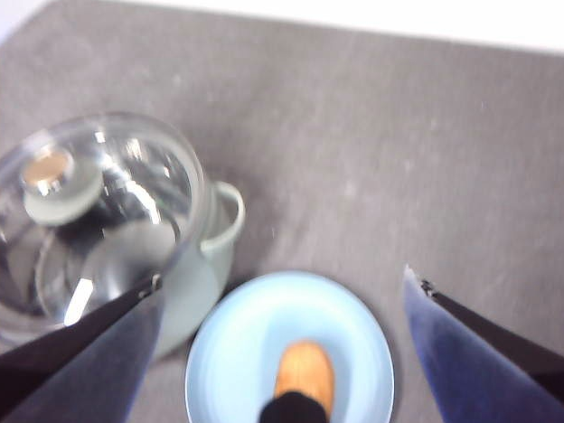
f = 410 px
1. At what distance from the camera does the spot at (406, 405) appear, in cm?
about 5 cm
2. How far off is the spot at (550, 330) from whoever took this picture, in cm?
about 41 cm
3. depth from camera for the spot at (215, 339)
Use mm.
about 89 mm
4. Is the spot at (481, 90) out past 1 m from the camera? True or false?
false
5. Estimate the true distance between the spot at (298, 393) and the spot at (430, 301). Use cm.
about 26 cm
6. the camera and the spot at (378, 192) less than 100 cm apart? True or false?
true
